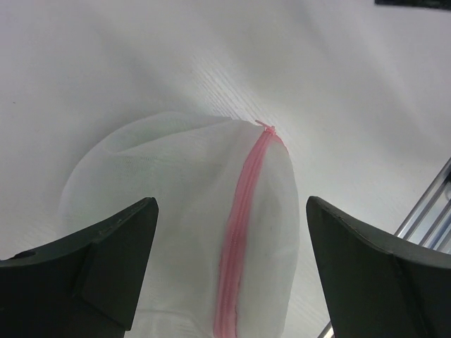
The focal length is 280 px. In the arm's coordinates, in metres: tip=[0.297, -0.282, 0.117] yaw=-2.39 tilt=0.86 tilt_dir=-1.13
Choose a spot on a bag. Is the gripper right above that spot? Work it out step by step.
Bag: pixel (218, 175)
Where the gripper would land: (195, 185)
Offset right in the picture ≈ 0.020 m
Offset up in the picture ≈ 0.008 m
Picture right, in the arm's axes = (cos(yaw), sin(yaw)) = (cos(-2.39), sin(-2.39)) = (-0.731, -0.683)
Picture up, in the arm's axes = (-sin(yaw), cos(yaw)) = (0.683, -0.731)
Move = offset right · picture right + offset up · picture up = 0.020 · (-0.731, -0.683) + 0.008 · (0.683, -0.731) = (-0.009, -0.020) m
Goal = tip + move = (0.297, -0.282) + (-0.009, -0.020) = (0.288, -0.302) m
Distance to move = √((-0.009)² + (-0.020)²) = 0.022 m
Lined up (within 0.02 m)? 0.022 ≥ 0.02, so no
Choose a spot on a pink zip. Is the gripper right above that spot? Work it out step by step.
Pink zip: pixel (234, 248)
Where the gripper would land: (195, 185)
Offset right in the picture ≈ 0.035 m
Offset up in the picture ≈ -0.058 m
Picture right, in the arm's axes = (cos(yaw), sin(yaw)) = (cos(-2.39), sin(-2.39)) = (-0.731, -0.683)
Picture up, in the arm's axes = (-sin(yaw), cos(yaw)) = (0.683, -0.731)
Move = offset right · picture right + offset up · picture up = 0.035 · (-0.731, -0.683) + (-0.058) · (0.683, -0.731) = (-0.065, 0.018) m
Goal = tip + move = (0.297, -0.282) + (-0.065, 0.018) = (0.232, -0.264) m
Distance to move = √((-0.065)² + 0.018²) = 0.067 m
Lined up (within 0.02 m)? 0.067 ≥ 0.02, so no
